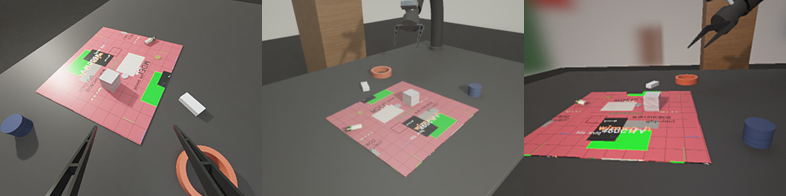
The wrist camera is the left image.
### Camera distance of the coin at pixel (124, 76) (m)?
Depth: 0.388m.

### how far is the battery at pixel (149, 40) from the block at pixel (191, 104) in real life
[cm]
28.6cm

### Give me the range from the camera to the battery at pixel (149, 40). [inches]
18.2in from the camera.

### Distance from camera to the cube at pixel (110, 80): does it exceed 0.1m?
yes

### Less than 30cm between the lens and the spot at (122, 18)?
no

